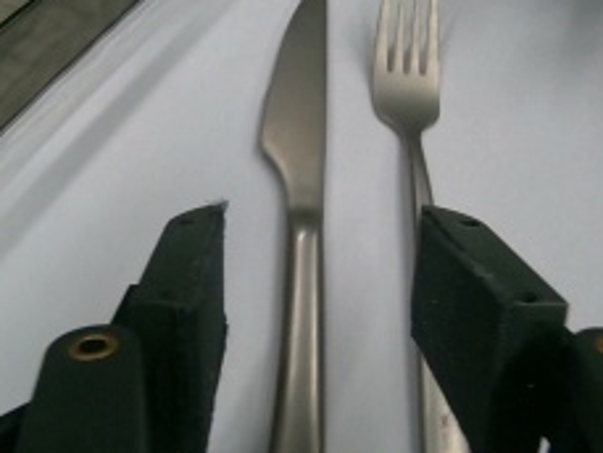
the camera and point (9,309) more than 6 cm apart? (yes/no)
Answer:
Yes
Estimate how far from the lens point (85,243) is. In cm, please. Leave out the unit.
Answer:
16
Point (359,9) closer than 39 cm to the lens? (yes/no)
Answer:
Yes
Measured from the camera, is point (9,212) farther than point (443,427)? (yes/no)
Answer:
Yes
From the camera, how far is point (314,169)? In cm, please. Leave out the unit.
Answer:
18
